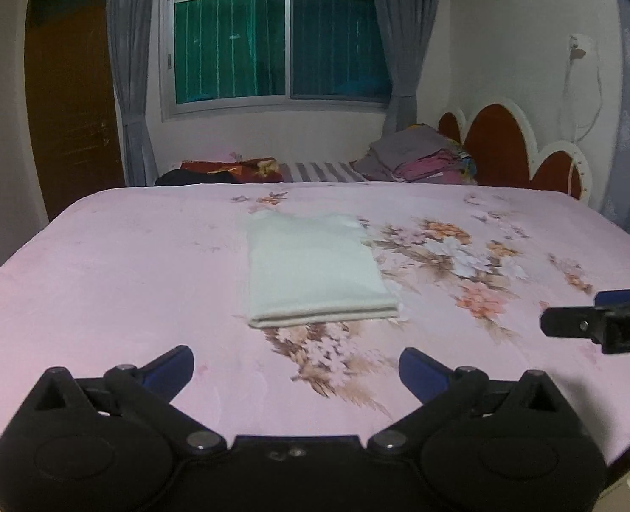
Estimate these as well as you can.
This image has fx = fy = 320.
bed (x, y) ... 114,283
the scalloped headboard z distance from camera ... 1.365 meters
further back: the surface at 280,338 or the folded white garment ... the folded white garment
the surface at 178,111 z-depth ... 1.837 meters
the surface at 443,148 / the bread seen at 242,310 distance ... no bread in view
